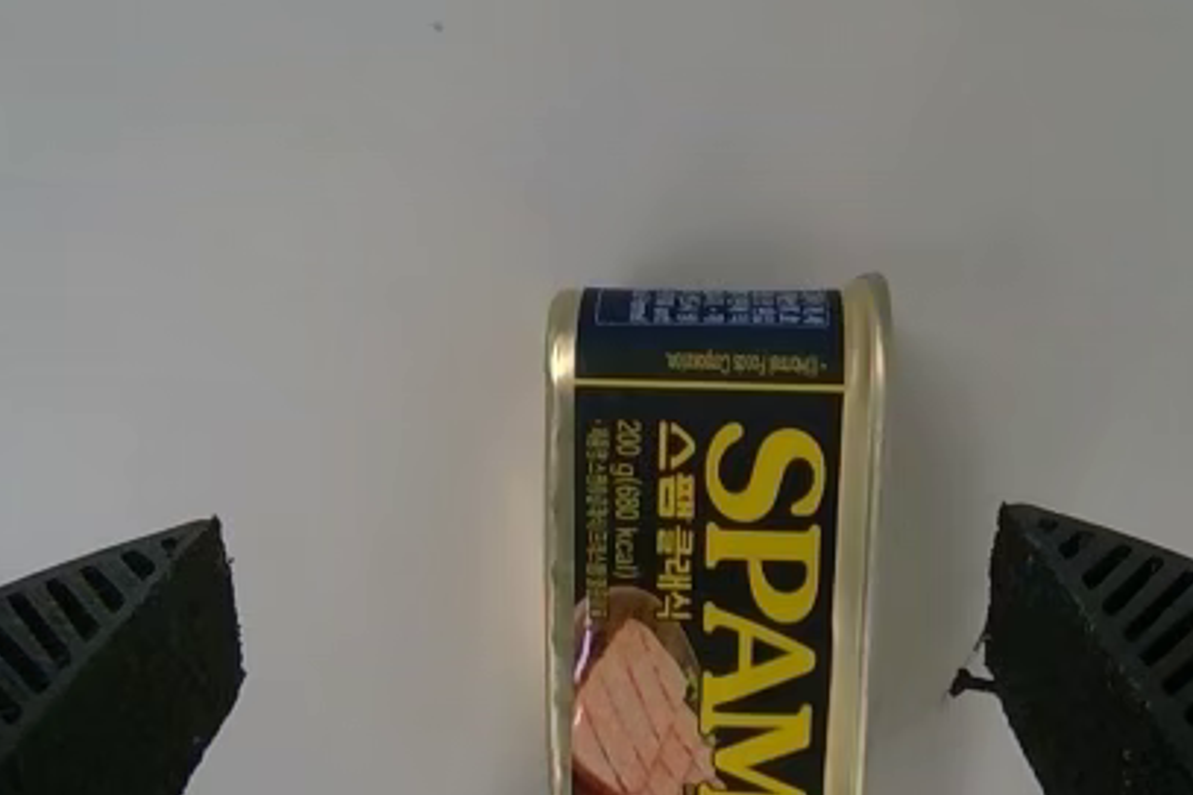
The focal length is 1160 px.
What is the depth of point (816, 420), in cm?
17.1
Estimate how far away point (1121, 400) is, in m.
0.23
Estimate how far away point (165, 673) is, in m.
0.11
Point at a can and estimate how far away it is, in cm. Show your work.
Position in the image: (716, 415)
Opposite edges: (547, 563), (868, 581)
Size in the image = √((868 − 547)² + (581 − 563)²) = 322 px
Actual size ≈ 4.9 cm
Distance = focal length × actual size ÷ size in the image = 1160 × 4.9 ÷ 322 = 17.7 cm
